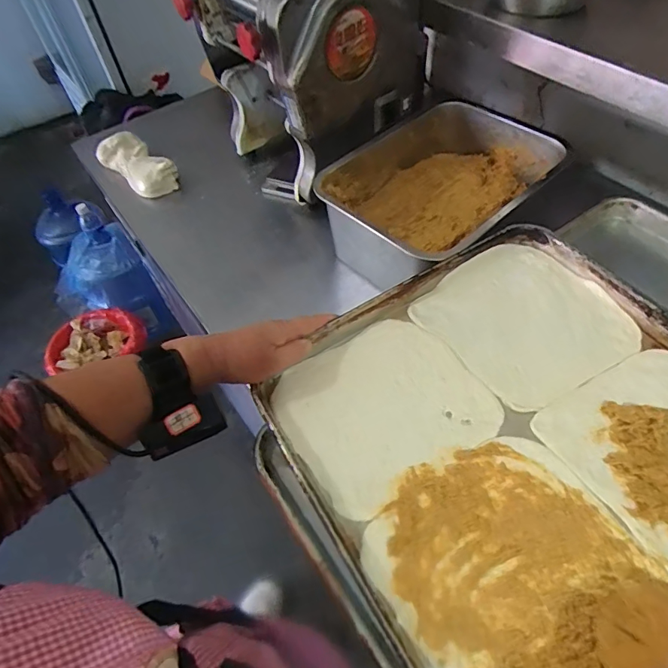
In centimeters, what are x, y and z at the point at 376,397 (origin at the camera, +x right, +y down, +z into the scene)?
(4.3, 6.5, 46.5)

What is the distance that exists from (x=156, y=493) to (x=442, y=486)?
3.977 ft

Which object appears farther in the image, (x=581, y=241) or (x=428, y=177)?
(x=428, y=177)

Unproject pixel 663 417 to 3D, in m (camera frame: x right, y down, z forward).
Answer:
(0.300, 0.076, 0.415)

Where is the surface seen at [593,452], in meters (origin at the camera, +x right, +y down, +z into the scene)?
(0.237, 0.108, 0.417)

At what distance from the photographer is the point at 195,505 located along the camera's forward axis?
54.09 inches

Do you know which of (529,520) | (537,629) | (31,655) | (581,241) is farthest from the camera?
(581,241)

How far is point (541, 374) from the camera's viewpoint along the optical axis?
46.9 centimetres

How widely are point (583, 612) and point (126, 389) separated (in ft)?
1.324

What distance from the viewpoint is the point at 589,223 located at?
0.632m

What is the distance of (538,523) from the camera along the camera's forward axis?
1.258 feet

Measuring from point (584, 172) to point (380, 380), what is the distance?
0.762 m

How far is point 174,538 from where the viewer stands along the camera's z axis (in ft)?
4.347

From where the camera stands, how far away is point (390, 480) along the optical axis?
0.414m

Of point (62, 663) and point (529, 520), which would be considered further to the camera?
point (529, 520)

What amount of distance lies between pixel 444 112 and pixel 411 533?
71.3 cm

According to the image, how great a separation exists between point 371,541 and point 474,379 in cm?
19.2

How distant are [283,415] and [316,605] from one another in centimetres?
96.7

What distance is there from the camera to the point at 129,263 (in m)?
1.371

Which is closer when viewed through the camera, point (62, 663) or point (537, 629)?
point (62, 663)

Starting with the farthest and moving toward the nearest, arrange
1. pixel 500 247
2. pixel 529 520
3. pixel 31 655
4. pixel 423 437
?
pixel 500 247
pixel 423 437
pixel 529 520
pixel 31 655

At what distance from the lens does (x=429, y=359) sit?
0.485 meters

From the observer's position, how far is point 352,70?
0.718 m
